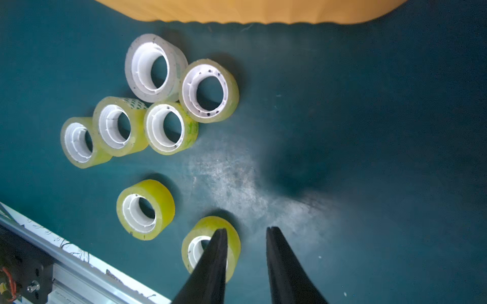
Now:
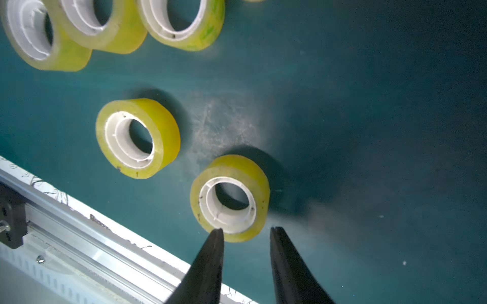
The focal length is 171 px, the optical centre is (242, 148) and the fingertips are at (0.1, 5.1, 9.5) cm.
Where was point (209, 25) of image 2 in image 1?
[188, 140]
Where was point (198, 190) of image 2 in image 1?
[186, 247]
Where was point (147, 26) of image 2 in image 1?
[150, 144]
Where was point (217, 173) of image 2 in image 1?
[198, 233]
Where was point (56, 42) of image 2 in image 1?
[94, 151]
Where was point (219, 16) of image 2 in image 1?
[193, 134]
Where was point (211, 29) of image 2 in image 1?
[189, 141]
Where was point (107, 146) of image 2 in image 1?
[124, 217]
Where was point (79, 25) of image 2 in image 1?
[109, 142]
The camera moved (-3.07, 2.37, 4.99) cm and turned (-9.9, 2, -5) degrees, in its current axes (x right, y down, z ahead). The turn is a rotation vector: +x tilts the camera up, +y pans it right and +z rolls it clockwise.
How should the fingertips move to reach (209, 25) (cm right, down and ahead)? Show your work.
Same point in image 1: (188, 140)
Lens distortion: small
With the camera's turn undone = (188, 140) rotated by (9.9, -2, 5) degrees = (182, 104)
Parallax in y = 104 - 25 = 79 px
Pixels from centre = 104 - 148 = -44 px
Depth = (focal length × move down - pixels from centre × move ahead) / parallax = (171 × 2.37 - (-44) × 4.99) / 79 = (405.27 - (-219.56)) / 79 = 624.83 / 79 = 7.9 cm
Right of the camera ≈ -1.5 cm
Down from the camera ≈ -5.3 cm
Offset = (right, down, depth) - fingertips = (-1.5, -5.3, 7.9) - (0.1, 5.1, 9.5) = (-1.6, -10.4, -1.6) cm
Between the fingers? no
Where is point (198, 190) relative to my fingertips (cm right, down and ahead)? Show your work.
Same point in image 1: (186, 247)
Lens distortion: small
With the camera's turn undone = (186, 247) rotated by (9.9, -2, 5) degrees = (177, 207)
Parallax in x = 177 - 198 = -21 px
Pixels from centre = 177 - 242 = -65 px
Depth = (focal length × move right - pixels from centre × move ahead) / parallax = (171 × (-3.07) - (-65) × 4.99) / (-21) = (-524.97 - (-324.35)) / (-21) = -200.62 / (-21) = 9.6 cm
Right of the camera ≈ -2.5 cm
Down from the camera ≈ 2.2 cm
Offset = (right, down, depth) - fingertips = (-2.5, 2.2, 9.6) - (0.1, 5.1, 9.5) = (-2.6, -2.9, 0.1) cm
Between the fingers? no
